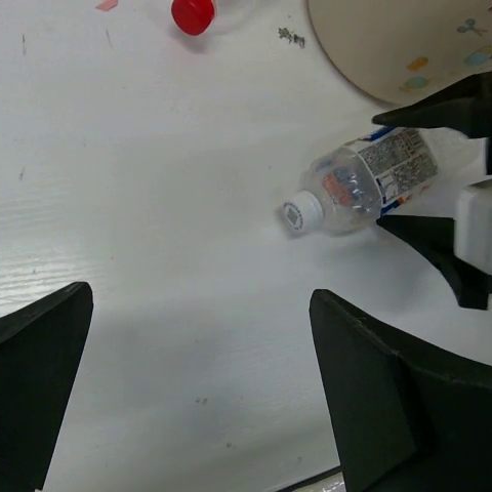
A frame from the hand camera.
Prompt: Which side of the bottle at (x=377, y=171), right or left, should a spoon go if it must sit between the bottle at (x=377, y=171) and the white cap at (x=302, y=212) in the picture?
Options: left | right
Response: left

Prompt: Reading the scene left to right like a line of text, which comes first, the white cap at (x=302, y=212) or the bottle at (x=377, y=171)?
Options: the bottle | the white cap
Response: the white cap

